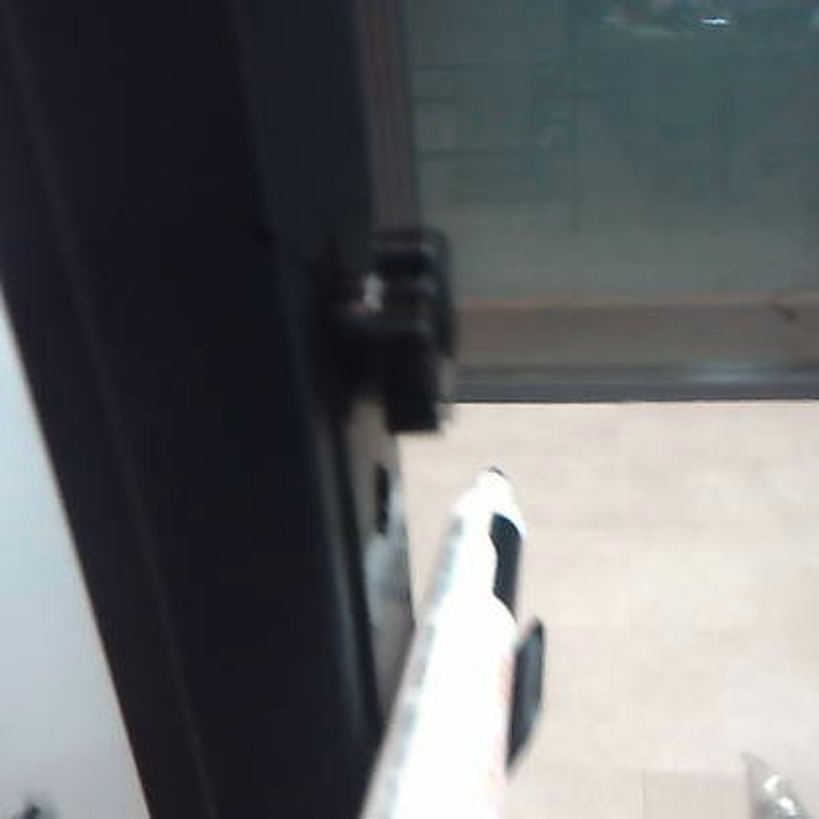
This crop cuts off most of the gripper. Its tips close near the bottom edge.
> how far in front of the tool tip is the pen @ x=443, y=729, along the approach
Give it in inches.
Approx. 0.4 in
